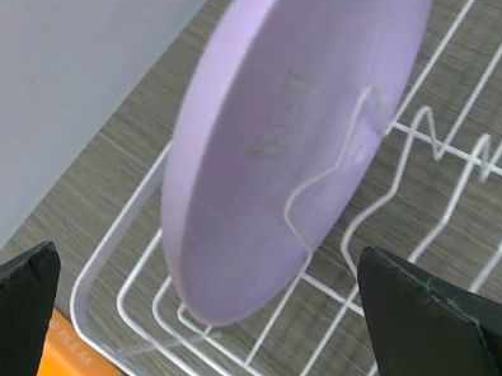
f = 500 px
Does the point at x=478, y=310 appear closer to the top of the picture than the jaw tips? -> no
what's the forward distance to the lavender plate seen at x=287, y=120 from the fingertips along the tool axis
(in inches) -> ~3.7 inches
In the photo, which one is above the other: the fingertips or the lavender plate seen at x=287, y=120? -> the lavender plate seen at x=287, y=120
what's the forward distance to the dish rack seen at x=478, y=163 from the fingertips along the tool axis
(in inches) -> ~4.8 inches
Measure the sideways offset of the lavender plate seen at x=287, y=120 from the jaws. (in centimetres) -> right 3.3 centimetres
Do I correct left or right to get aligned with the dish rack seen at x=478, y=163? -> right
